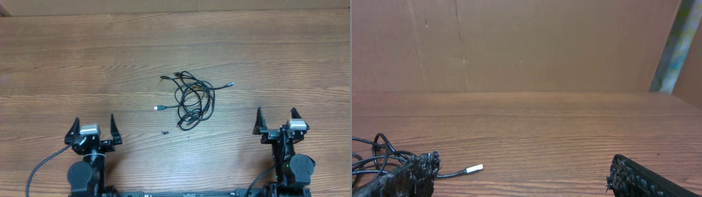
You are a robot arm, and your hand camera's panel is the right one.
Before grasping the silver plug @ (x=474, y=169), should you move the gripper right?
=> Nope.
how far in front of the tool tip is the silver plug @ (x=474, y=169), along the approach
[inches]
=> 6.3 in.
